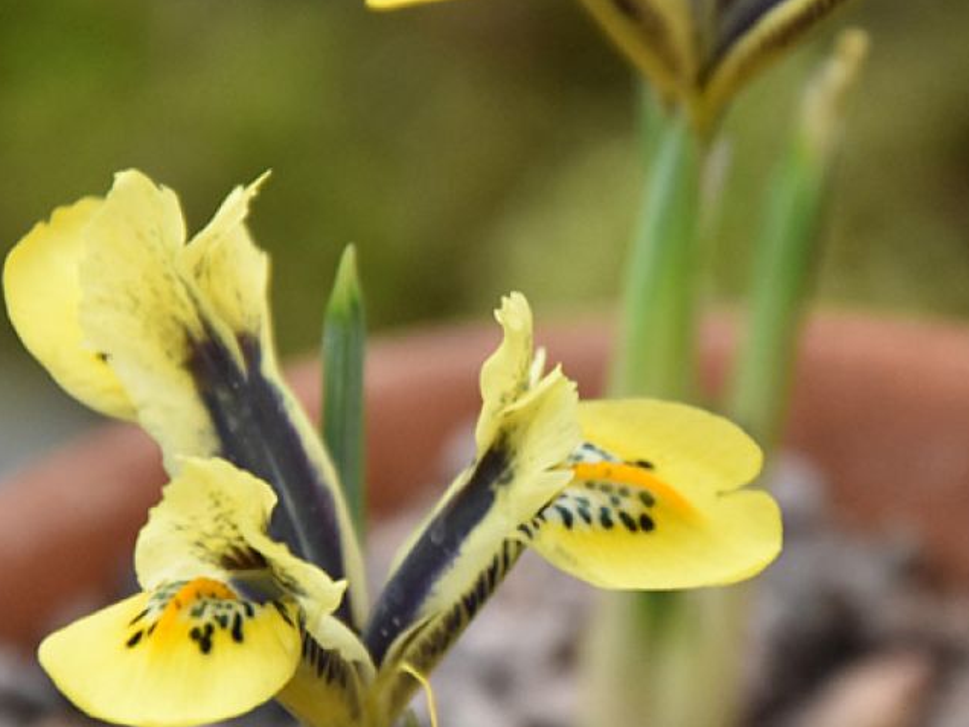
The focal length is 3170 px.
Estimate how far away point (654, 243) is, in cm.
29.9
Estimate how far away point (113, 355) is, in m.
0.246
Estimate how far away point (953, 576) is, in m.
0.388
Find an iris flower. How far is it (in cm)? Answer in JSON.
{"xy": [284, 490], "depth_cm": 25.7}
